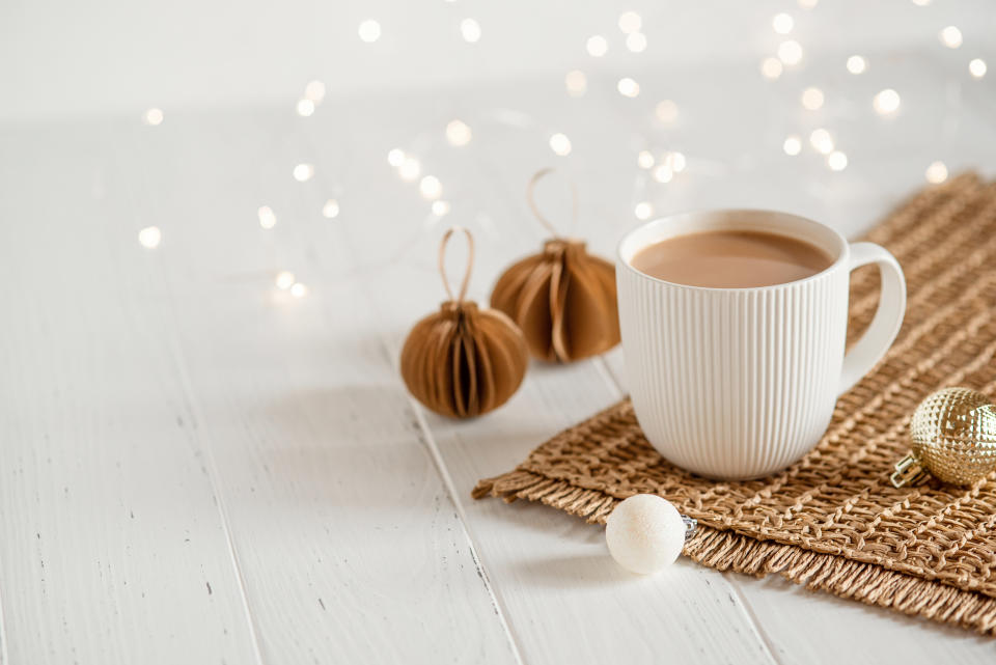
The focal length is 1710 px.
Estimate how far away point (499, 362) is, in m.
0.720
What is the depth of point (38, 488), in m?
0.708
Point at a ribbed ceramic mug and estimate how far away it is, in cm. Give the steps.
Position in the image: (747, 349)
Endpoints: (633, 405), (901, 272)
Span in pixels = √((901 − 633)² + (405 − 272)²) = 299 px
Physical span ≈ 11.5 cm
Distance = focal length × physical span ÷ span in pixels = 1710 × 11.5 ÷ 299 = 65.8 cm
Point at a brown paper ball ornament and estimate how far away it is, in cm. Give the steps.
Position in the image: (561, 296)
Endpoints: (530, 179), (580, 358)
Span in pixels = √((580 − 530)² + (358 − 179)²) = 186 px
Physical span ≈ 8.3 cm
Distance = focal length × physical span ÷ span in pixels = 1710 × 8.3 ÷ 186 = 76.3 cm
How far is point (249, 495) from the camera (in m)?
0.698
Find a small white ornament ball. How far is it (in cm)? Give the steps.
Position in the image: (644, 533)
Endpoints: (616, 561), (672, 505)
Span in pixels = √((672 − 616)² + (561 − 505)²) = 79 px
Physical span ≈ 2.9 cm
Distance = focal length × physical span ÷ span in pixels = 1710 × 2.9 ÷ 79 = 62.8 cm
